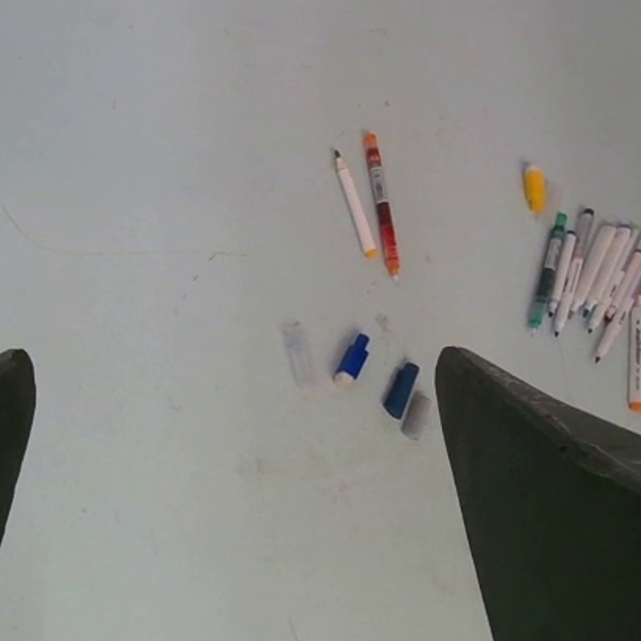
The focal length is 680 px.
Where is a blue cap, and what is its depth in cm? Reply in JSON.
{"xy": [354, 356], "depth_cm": 47.1}
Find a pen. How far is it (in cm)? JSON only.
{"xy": [367, 140], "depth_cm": 53.6}
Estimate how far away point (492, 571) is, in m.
0.114
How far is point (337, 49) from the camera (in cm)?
55.7
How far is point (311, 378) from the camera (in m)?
0.467
